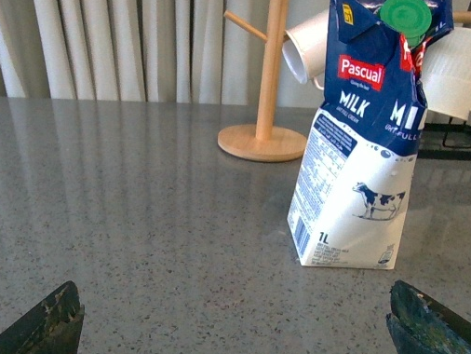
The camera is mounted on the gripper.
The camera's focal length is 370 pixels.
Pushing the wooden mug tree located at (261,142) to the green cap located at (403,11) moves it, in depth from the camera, closer
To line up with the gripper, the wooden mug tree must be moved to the left in this image.
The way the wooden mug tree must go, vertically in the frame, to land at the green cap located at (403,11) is up.
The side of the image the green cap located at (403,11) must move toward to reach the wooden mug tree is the left.
